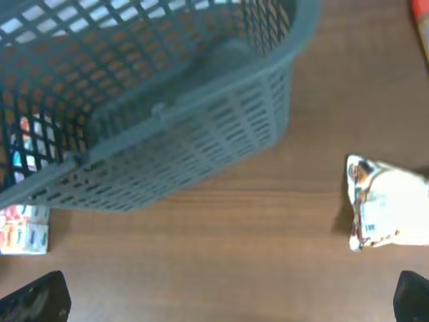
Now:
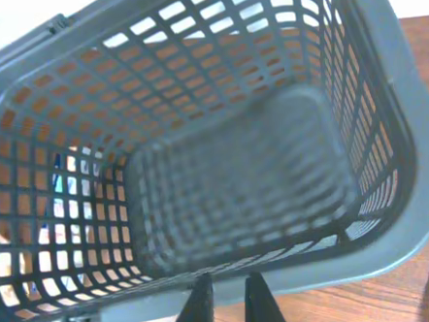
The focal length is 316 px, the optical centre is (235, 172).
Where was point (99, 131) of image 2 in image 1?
[59, 86]
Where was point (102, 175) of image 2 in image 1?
[64, 127]
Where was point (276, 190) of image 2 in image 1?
hidden
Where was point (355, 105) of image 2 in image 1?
[267, 16]
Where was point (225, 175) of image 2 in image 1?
hidden
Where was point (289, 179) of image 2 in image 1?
hidden
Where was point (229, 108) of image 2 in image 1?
[174, 65]
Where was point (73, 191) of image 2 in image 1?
[39, 134]
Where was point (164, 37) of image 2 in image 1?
out of view
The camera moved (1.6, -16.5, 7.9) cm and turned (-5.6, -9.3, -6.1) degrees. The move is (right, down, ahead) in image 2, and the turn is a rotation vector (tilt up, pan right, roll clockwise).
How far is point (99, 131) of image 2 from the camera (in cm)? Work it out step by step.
Match in image 1: (59, 86)
Lens distortion: small
With the camera's turn undone = (59, 86) rotated by (5.6, 9.3, 6.1) degrees = (128, 44)
Parallax in y = 44 − 131 = -87 px
Pixels from centre = 44 − 172 = -128 px
Depth = (focal length × move down − pixels from centre × move ahead) ÷ parallax = (316 × (-16.5) − (-128) × 7.9) ÷ (-87) = (-5214 − (-1011.2)) ÷ (-87) = -4202.8 ÷ (-87) = 48.3 cm
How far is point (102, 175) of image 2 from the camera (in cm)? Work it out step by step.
Match in image 1: (64, 127)
Lens distortion: small
With the camera's turn undone = (64, 127) rotated by (5.6, 9.3, 6.1) degrees = (130, 85)
Parallax in y = 85 − 175 = -90 px
Pixels from centre = 85 − 172 = -87 px
Depth = (focal length × move down − pixels from centre × move ahead) ÷ parallax = (316 × (-16.5) − (-87) × 7.9) ÷ (-90) = (-5214 − (-687.3)) ÷ (-90) = -4526.7 ÷ (-90) = 50.3 cm
